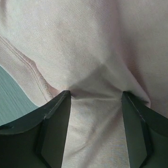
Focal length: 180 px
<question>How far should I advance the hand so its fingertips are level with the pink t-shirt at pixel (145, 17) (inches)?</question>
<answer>Approx. 1.2 inches.</answer>
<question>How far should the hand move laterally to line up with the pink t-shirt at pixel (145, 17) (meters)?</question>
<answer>Right 0.035 meters.</answer>
